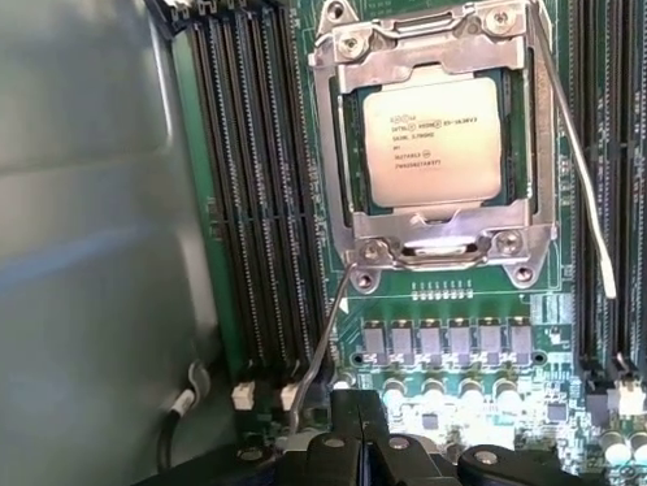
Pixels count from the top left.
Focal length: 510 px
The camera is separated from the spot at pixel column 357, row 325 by 7.8 inches.
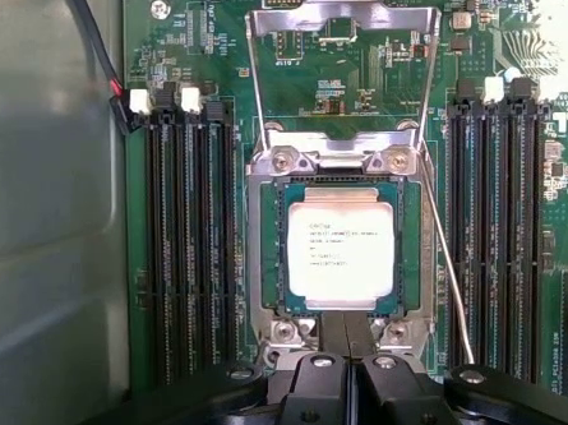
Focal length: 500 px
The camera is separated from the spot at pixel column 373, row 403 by 3.9 inches.
